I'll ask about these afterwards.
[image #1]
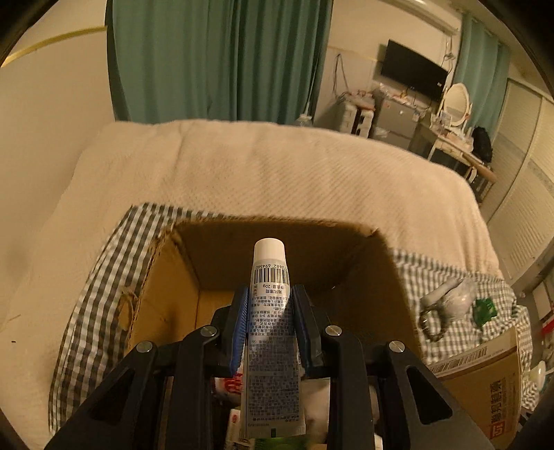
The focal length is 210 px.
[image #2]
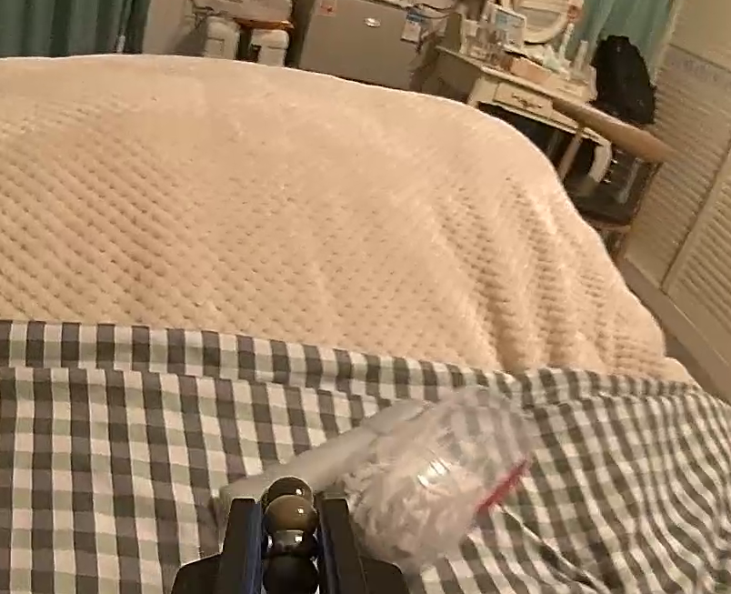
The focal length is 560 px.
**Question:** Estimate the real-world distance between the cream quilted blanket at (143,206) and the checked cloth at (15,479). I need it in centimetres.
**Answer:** Around 18.3 cm.

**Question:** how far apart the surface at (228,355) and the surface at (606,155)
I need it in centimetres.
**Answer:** It comes to 224.0 cm.

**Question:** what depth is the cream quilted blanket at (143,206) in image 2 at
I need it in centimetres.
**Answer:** Estimated at 32.0 cm.

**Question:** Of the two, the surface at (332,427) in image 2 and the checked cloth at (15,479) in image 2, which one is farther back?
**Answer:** It's the surface at (332,427) in image 2.

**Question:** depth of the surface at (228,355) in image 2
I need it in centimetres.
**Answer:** Estimated at 28.2 cm.

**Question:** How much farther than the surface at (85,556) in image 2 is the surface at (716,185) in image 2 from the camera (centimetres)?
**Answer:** Roughly 179.6 cm.

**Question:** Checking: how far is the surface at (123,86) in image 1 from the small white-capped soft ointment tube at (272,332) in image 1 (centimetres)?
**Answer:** Straight line: 99.7 cm.

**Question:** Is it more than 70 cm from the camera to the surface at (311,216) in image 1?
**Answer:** No.

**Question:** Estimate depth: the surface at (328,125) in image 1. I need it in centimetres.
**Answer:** It's about 185.3 cm away.

